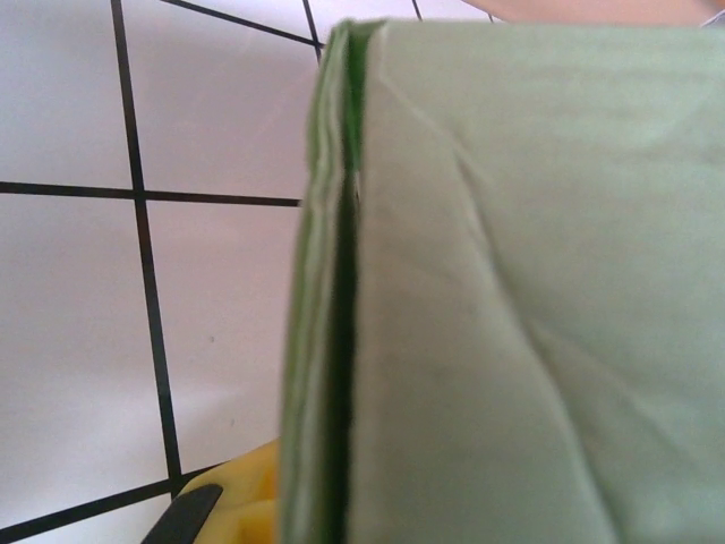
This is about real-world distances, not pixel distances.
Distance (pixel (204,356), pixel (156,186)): 3 inches
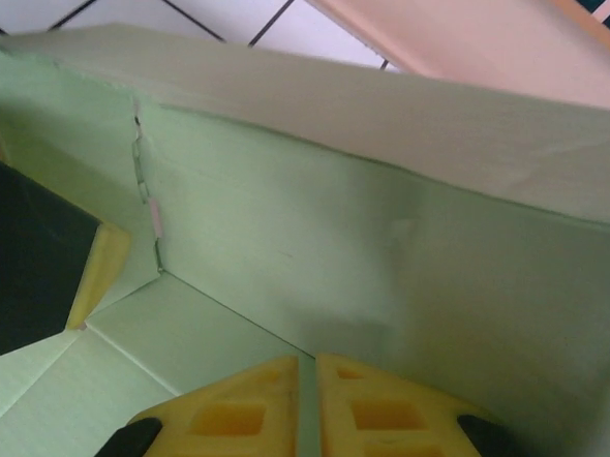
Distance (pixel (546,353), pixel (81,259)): 4 inches
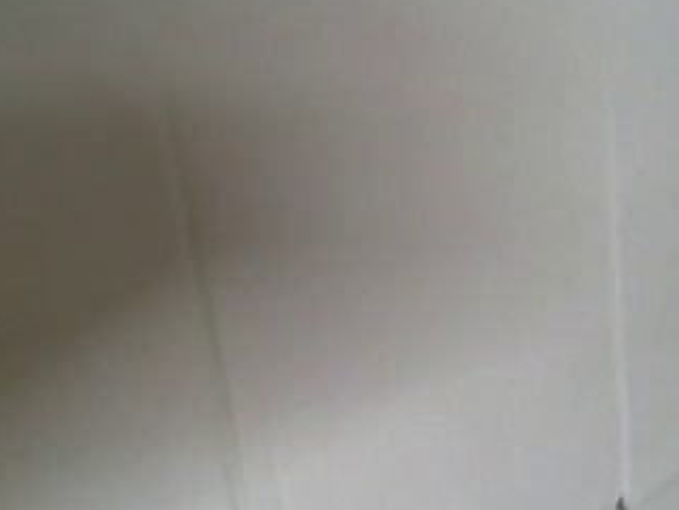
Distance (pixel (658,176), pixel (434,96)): 3 inches
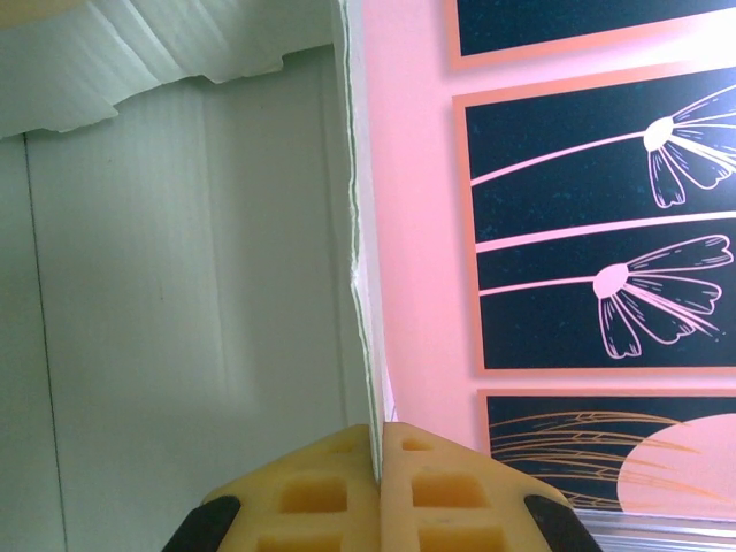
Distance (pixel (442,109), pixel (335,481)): 16 inches
